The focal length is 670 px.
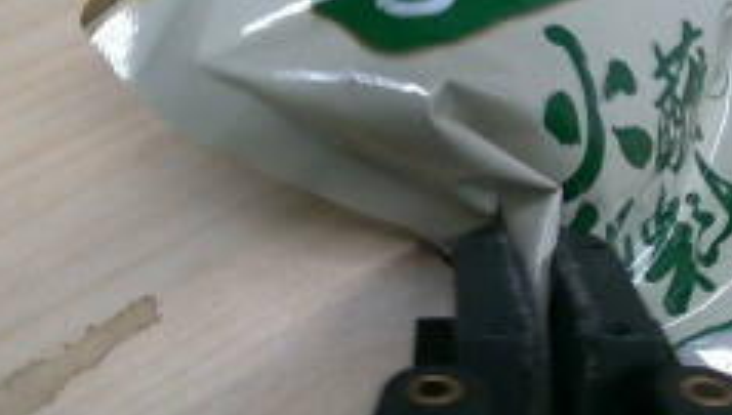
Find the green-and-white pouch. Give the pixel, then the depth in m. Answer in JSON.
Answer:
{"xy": [681, 182], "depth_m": 0.093}

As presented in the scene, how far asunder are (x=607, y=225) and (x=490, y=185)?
0.018m

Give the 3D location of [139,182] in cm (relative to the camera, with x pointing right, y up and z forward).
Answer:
(-4.1, 0.4, 13.1)

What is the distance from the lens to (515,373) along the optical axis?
0.241 feet

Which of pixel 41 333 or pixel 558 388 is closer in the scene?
pixel 558 388

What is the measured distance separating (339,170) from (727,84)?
0.203 feet

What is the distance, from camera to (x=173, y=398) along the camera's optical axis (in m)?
0.116

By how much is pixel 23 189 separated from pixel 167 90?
62 millimetres

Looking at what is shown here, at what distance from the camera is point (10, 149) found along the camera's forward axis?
0.139 m

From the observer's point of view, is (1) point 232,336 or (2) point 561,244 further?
(1) point 232,336

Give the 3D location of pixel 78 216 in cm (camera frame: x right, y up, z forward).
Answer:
(-5.2, -0.2, 13.1)

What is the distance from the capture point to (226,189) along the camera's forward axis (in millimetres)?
127

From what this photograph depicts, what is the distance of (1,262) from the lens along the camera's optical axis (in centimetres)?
13.0

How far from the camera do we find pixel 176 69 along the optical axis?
0.088 m

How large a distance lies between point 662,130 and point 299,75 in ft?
0.166

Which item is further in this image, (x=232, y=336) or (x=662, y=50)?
(x=232, y=336)

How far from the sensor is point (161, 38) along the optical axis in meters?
0.089

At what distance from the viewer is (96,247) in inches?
5.05
